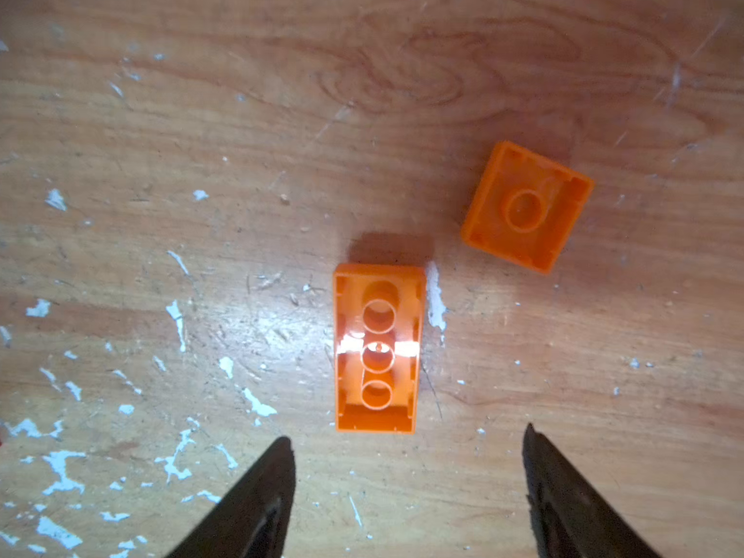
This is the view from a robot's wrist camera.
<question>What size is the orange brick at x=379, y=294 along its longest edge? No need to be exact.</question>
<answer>approximately 7 cm</answer>
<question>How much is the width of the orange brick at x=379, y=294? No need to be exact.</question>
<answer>approximately 3 cm</answer>
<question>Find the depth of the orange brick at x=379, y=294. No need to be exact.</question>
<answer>approximately 12 cm</answer>
